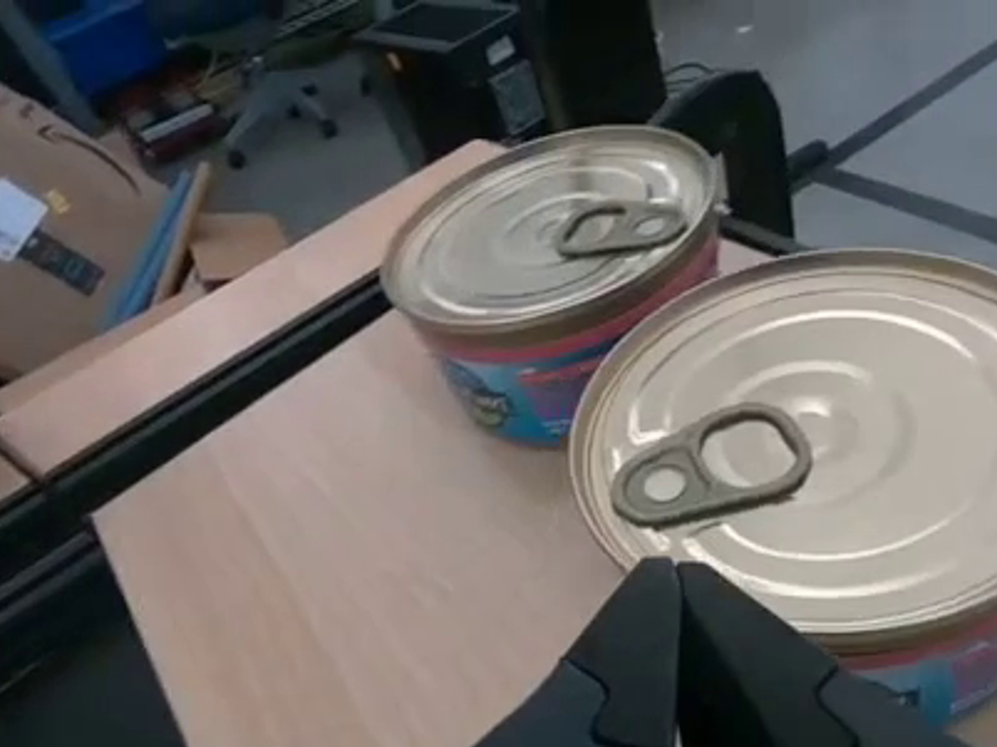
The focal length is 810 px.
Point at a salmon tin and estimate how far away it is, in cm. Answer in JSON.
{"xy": [564, 239], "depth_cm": 19.9}
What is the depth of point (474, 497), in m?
0.200
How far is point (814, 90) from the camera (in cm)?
226.7
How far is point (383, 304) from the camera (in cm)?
35.0
